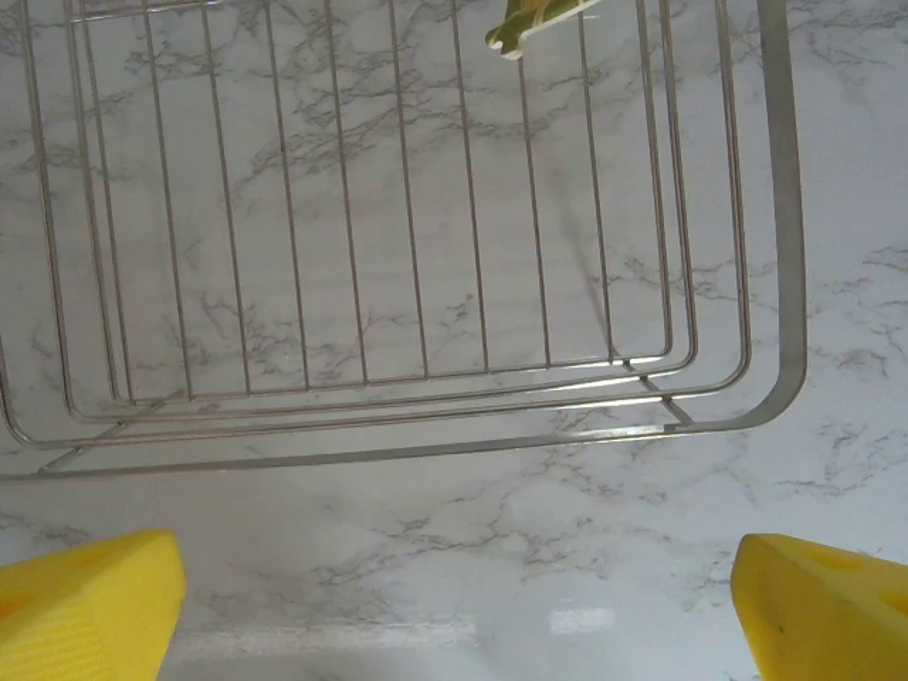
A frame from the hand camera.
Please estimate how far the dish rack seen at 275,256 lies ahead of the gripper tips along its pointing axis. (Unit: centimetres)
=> 22.3 centimetres along the approach axis.
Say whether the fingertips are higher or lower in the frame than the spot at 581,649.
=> The fingertips are higher in the frame.
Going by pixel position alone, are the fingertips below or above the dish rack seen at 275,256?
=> In the image, the fingertips are below the dish rack seen at 275,256.
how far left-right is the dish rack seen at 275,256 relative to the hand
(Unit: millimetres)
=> 99 millimetres to the left.
